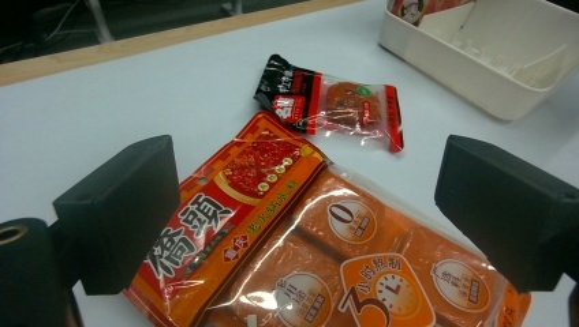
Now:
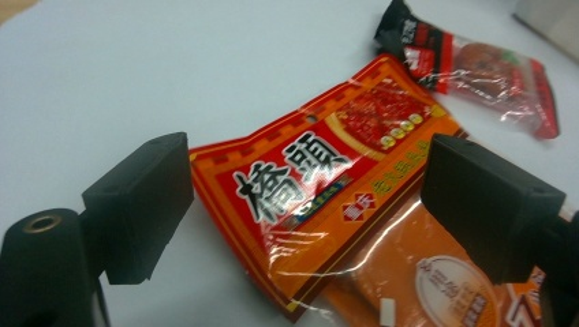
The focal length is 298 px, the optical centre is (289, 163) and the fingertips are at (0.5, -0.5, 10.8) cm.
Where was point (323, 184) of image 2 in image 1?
[211, 235]
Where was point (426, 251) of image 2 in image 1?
[283, 272]
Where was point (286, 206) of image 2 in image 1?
[181, 260]
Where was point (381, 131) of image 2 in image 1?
[259, 179]
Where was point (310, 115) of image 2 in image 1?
[202, 177]
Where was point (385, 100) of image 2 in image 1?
[263, 150]
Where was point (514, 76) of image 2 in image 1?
[364, 108]
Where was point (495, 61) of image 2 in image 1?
[351, 98]
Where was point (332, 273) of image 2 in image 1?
[212, 307]
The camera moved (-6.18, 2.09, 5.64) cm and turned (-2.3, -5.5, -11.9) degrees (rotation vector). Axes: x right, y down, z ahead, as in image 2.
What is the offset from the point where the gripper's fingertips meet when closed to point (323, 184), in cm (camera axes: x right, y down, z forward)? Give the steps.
In image 1: (211, 235)
Lens distortion: small
With the camera's turn undone = (211, 235) rotated by (2.3, 5.5, 11.9) degrees = (230, 207)
Parallax in x = 230 - 323 = -93 px
Pixels from centre = 230 - 289 = -59 px
Depth = (focal length × move right - pixels from centre × move ahead) / parallax = (298 × (-6.18) - (-59) × 5.64) / (-93) = (-1841.64 - (-332.76)) / (-93) = -1508.88 / (-93) = 16.2 cm
Right of the camera = (x - centre x) × depth / focal length = (323 - 289) × 16.2 / 298 = 1.8 cm
Down from the camera = (y - centre y) × depth / focal length = (184 - 163) × 16.2 / 298 = 1.1 cm
Offset = (right, down, depth) - fingertips = (1.8, 1.1, 16.2) - (0.5, -0.5, 10.8) = (1.3, 1.6, 5.4) cm
Between the fingers? no
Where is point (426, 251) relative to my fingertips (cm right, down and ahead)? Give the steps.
In image 1: (283, 272)
Lens distortion: small
With the camera's turn undone = (283, 272) rotated by (2.3, 5.5, 11.9) degrees = (290, 258)
Parallax in x = 290 - 426 = -136 px
Pixels from centre = 290 - 289 = 1 px
Depth = (focal length × move right - pixels from centre × move ahead) / parallax = (298 × (-6.18) - 1 × 5.64) / (-136) = (-1841.64 - 5.64) / (-136) = -1847.28 / (-136) = 13.6 cm
Right of the camera = (x - centre x) × depth / focal length = (426 - 289) × 13.6 / 298 = 6.3 cm
Down from the camera = (y - centre y) × depth / focal length = (251 - 163) × 13.6 / 298 = 4.0 cm
Offset = (right, down, depth) - fingertips = (6.3, 4.0, 13.6) - (0.5, -0.5, 10.8) = (5.8, 4.5, 2.8) cm
Between the fingers? no
